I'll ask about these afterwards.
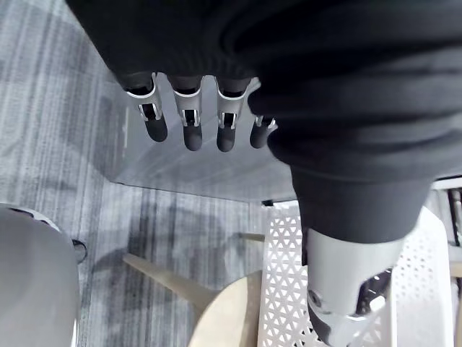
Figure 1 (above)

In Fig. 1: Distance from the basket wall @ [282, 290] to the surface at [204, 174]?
~0.293 m
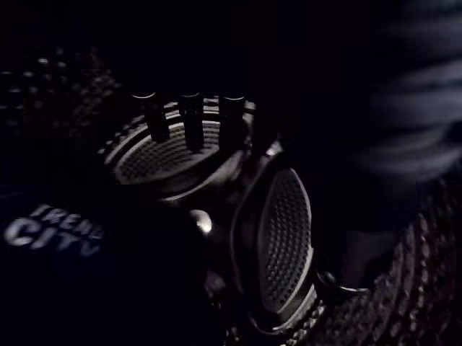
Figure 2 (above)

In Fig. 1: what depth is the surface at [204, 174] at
~0.481 m
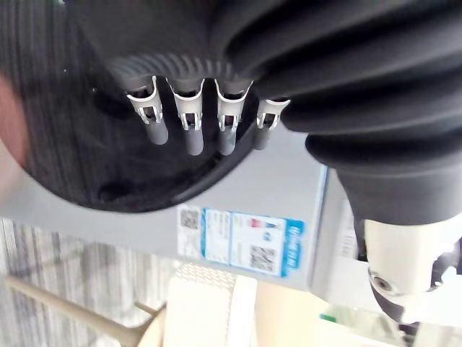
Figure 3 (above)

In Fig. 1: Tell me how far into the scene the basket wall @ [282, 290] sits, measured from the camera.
~0.258 m
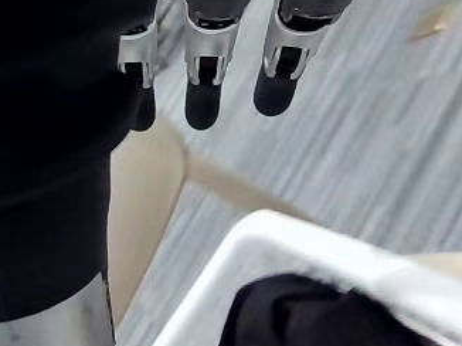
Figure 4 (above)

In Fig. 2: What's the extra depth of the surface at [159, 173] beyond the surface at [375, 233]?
~0.056 m
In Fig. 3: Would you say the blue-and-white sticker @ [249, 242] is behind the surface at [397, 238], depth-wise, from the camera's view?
yes
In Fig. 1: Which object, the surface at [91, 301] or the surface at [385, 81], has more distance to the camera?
the surface at [91, 301]
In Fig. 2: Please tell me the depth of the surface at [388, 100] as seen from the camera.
~0.045 m
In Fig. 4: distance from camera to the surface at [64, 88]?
~0.048 m
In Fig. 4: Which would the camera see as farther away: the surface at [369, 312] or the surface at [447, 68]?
the surface at [447, 68]
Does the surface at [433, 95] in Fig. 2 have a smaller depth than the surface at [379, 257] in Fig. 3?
yes
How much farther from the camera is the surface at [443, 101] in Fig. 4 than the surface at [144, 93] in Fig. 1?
0.883 m
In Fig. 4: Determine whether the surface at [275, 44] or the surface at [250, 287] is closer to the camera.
the surface at [275, 44]
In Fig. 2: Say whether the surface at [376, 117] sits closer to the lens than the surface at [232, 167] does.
yes
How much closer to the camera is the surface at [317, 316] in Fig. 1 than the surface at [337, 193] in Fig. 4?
1.053 m
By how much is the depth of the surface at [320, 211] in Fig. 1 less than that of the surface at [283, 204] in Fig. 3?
0.176 m
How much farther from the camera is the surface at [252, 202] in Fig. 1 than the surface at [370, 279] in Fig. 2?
0.715 m
